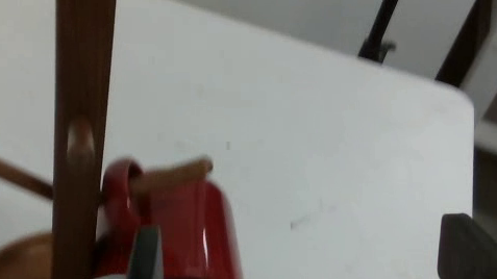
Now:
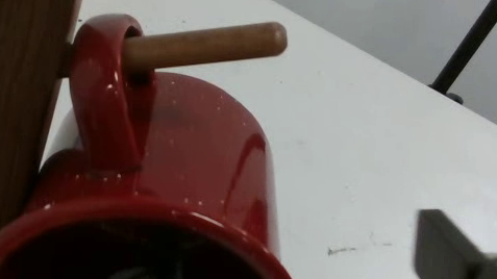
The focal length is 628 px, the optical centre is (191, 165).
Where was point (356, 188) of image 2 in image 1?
[306, 170]
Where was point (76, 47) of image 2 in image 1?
[104, 192]
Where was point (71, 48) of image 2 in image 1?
[102, 194]
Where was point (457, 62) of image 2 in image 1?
[382, 23]
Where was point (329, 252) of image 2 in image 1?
[291, 225]
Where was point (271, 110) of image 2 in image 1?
[233, 124]
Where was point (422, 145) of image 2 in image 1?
[353, 117]
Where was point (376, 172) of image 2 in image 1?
[319, 152]
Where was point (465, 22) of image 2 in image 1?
out of view
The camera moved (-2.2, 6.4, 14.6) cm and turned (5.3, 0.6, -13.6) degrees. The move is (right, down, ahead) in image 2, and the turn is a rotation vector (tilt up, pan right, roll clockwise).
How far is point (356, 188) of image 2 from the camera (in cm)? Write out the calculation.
In image 1: (306, 170)
Lens distortion: small
Without the rotation = (306, 170) rotated by (-5.3, -0.6, 13.6) degrees = (289, 254)
Parallax in x = 289 - 356 = -67 px
Pixels from centre = 289 - 191 = 98 px
Depth = (focal length * move right - pixels from centre * move ahead) / parallax = (628 * (-2.2) - 98 * 14.6) / (-67) = (-1381.6 - 1430.8) / (-67) = -2812.4 / (-67) = 42.0 cm
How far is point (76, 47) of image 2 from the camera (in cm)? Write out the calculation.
In image 1: (104, 192)
Lens distortion: small
Without the rotation = (104, 192) rotated by (-5.3, -0.6, 13.6) degrees = (86, 228)
Parallax in y = 228 - 47 = 181 px
Pixels from centre = 228 - 165 = 63 px
Depth = (focal length * move down - pixels from centre * move ahead) / parallax = (628 * 6.4 - 63 * 14.6) / 181 = (4019.2 - 919.8) / 181 = 3099.4 / 181 = 17.1 cm
